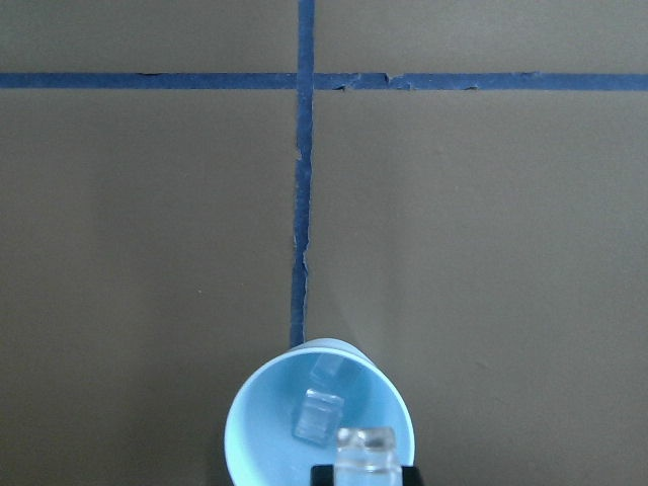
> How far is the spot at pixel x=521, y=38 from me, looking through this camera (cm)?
27.2 centimetres
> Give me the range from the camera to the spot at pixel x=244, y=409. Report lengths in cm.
21.0 centimetres
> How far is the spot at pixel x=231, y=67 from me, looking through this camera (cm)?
28.1 centimetres
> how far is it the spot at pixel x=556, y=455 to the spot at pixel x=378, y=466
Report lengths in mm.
171 millimetres
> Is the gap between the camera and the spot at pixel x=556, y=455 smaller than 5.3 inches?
nope
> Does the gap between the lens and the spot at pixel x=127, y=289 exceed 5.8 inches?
yep
